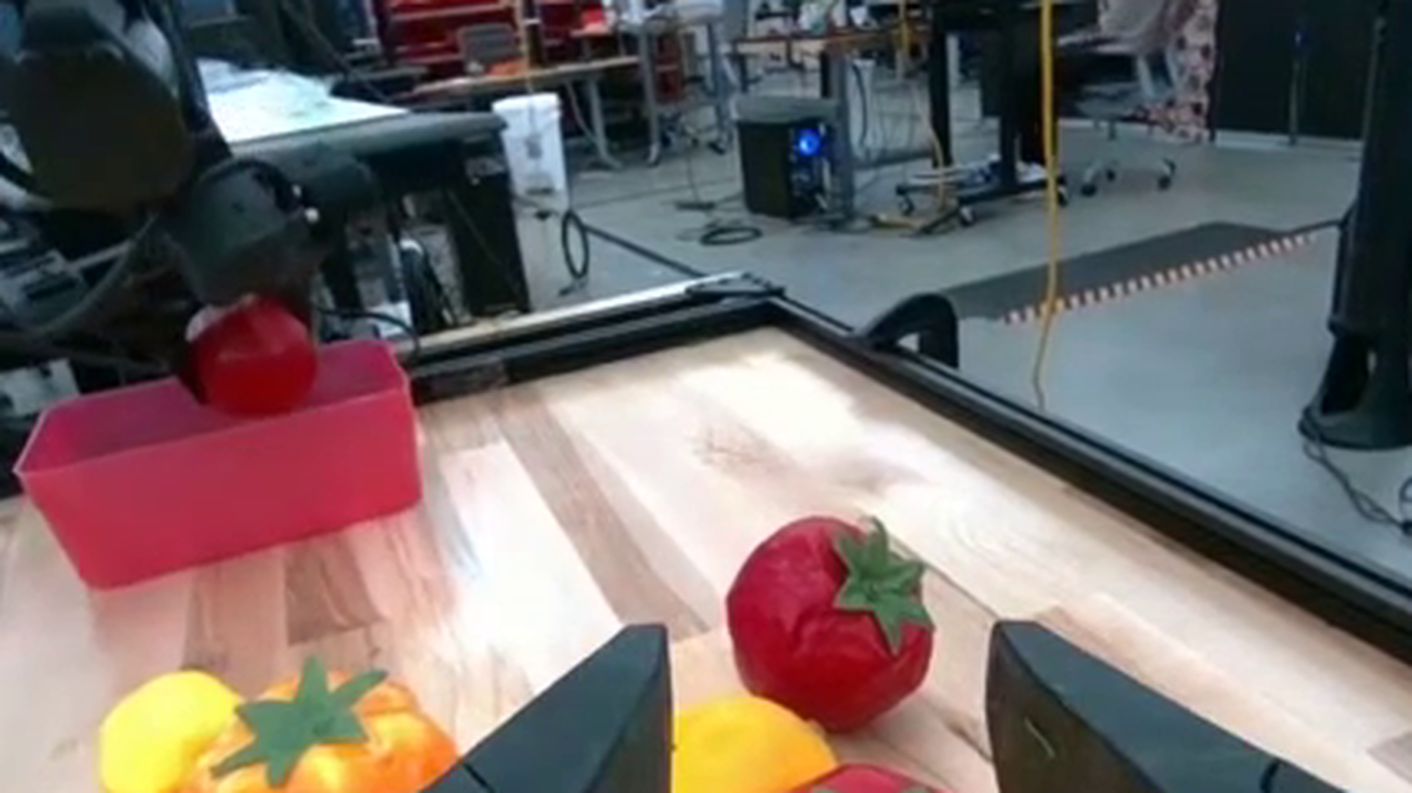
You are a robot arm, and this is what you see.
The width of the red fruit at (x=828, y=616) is 0.07 metres.
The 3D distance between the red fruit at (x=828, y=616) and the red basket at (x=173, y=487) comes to 0.36 metres.
